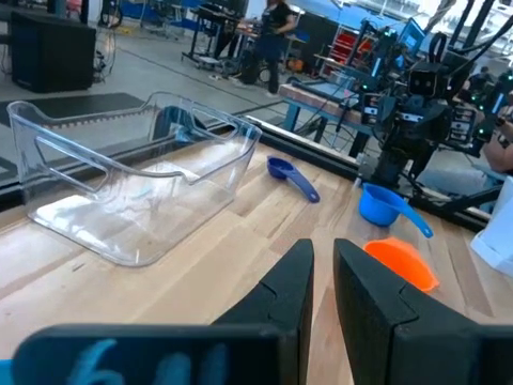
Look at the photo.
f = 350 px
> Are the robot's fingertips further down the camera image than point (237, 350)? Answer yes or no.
No.
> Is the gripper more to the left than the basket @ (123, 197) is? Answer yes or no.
No.
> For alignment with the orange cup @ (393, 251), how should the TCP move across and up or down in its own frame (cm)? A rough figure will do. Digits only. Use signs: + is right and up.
11, -15
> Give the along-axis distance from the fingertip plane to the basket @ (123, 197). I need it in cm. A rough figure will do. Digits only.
18
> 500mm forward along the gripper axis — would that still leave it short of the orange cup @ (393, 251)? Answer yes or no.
No.
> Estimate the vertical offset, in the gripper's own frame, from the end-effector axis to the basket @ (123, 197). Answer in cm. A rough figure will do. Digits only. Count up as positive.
-5
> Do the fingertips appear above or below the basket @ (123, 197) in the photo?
Below.
